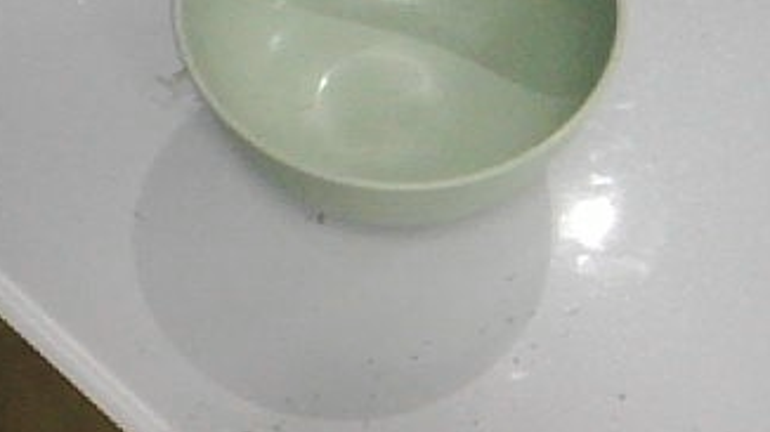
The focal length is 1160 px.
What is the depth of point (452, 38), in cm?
41.0
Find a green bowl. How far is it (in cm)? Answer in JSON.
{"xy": [395, 12], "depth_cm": 41.0}
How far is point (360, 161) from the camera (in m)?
0.392
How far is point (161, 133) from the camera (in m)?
0.394
